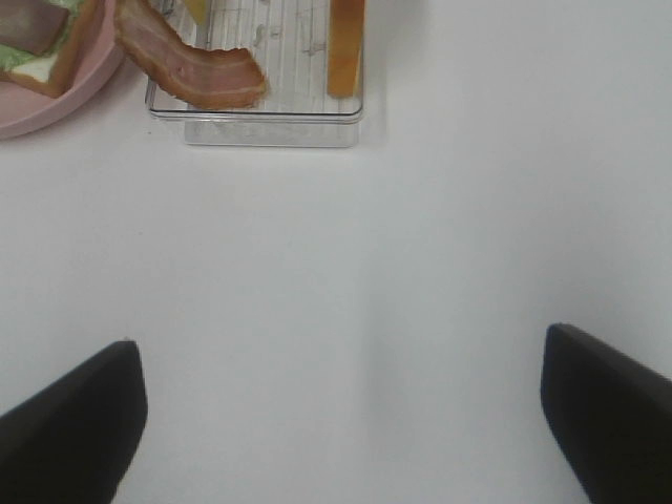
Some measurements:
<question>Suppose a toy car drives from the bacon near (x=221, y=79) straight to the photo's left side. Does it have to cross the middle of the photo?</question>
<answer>No</answer>
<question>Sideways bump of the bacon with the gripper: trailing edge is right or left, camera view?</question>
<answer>Right</answer>
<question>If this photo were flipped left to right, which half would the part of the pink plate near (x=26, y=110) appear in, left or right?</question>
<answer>Right</answer>
